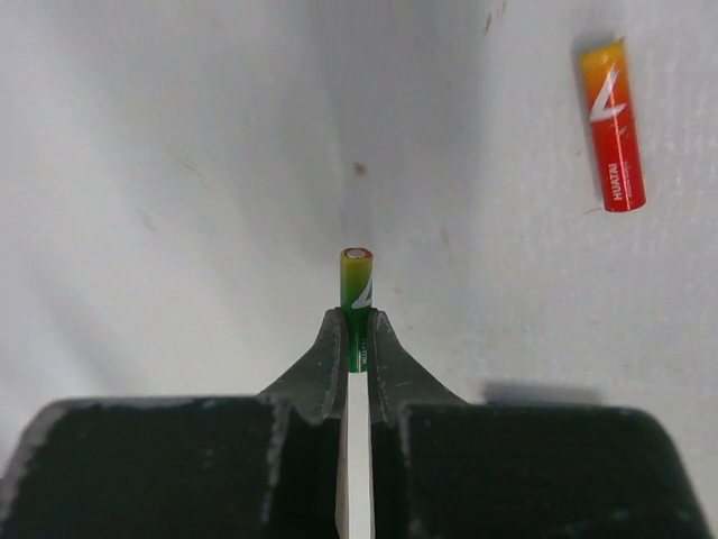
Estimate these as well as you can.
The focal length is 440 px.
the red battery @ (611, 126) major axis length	4.3cm.
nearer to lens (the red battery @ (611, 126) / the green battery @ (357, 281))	The red battery.
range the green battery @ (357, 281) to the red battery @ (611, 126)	8.0cm.
